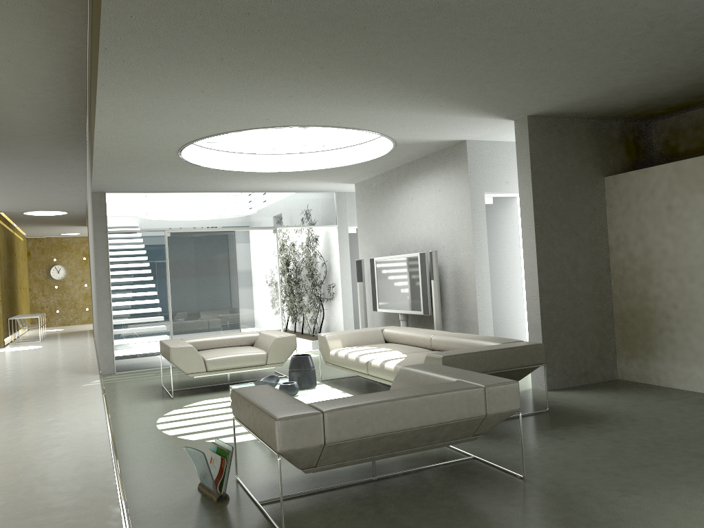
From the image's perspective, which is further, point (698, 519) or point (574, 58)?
point (574, 58)

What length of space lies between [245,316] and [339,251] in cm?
199

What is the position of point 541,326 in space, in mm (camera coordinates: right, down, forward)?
(1848, 614, 5947)

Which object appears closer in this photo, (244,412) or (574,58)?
(244,412)

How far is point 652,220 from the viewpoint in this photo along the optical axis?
5840 mm

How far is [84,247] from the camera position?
74.8 feet

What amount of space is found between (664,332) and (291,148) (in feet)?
16.3

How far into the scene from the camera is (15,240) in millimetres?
18470

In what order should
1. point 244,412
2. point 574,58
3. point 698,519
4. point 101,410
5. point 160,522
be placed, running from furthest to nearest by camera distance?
point 101,410, point 574,58, point 244,412, point 160,522, point 698,519

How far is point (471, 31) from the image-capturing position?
3764 mm

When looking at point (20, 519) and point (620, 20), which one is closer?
point (20, 519)

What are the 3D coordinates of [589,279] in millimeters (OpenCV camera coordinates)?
(2421, 158, 6215)

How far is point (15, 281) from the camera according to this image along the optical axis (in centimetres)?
1790

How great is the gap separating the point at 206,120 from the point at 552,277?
3617 millimetres

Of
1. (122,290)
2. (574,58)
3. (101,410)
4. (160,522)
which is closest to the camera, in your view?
(160,522)

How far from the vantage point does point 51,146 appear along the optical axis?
8572 millimetres

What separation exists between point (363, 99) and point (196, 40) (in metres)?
1.77

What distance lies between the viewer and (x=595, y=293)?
20.5ft

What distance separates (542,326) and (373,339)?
2061 mm

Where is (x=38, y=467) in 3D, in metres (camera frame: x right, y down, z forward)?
(-2.26, 1.47, 4.39)

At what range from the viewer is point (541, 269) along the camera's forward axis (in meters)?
5.98

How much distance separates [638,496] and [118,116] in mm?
4677

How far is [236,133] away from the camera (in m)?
7.12
